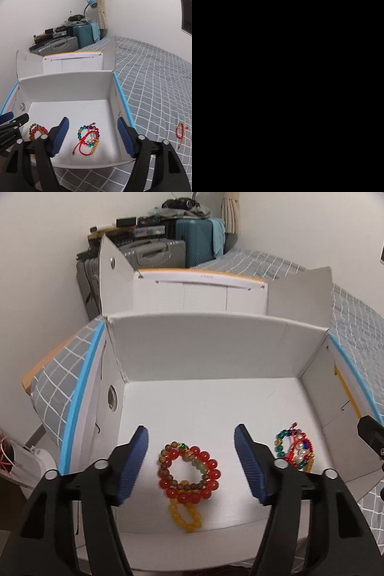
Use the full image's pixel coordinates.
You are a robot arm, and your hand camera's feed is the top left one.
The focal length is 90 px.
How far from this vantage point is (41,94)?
0.294m

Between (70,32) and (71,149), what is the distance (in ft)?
3.306

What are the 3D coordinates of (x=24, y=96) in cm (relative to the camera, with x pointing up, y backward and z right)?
(-0.1, -27.1, -27.6)

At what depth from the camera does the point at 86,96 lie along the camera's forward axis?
0.318 m

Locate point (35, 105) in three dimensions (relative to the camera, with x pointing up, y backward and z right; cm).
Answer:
(-3.9, -31.0, -24.5)

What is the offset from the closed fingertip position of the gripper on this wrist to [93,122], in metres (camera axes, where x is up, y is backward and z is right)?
(-0.043, -0.136, -0.005)

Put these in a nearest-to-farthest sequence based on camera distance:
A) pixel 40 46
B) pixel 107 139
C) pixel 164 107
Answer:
pixel 107 139, pixel 164 107, pixel 40 46

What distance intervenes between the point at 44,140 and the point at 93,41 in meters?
1.118

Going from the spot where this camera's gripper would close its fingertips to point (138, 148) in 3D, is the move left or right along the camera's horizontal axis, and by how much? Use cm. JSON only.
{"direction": "right", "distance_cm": 3.8}

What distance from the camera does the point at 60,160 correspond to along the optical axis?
0.610 ft

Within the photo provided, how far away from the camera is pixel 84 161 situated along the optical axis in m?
0.190

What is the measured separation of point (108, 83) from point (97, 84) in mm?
35

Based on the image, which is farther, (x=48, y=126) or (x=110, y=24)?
(x=110, y=24)

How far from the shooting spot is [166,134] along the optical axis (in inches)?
8.73

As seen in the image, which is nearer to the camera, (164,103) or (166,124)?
(166,124)

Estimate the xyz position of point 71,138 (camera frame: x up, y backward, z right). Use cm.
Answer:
(-12.1, -23.3, -7.1)

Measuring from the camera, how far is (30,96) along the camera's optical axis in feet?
0.968

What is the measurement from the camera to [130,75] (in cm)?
46.9

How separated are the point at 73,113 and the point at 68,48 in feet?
2.281

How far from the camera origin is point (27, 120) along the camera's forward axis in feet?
0.475

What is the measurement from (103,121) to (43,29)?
996 millimetres

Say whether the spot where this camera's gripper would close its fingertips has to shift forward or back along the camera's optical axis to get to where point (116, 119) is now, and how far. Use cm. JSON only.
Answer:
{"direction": "forward", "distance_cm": 11.9}

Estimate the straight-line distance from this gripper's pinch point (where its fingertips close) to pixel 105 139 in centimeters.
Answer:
13.6

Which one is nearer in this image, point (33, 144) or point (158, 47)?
point (33, 144)

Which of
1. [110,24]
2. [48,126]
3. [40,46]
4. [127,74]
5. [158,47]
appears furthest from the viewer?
[110,24]

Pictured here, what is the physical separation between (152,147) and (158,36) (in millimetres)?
1185

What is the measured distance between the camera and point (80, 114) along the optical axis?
0.291 m
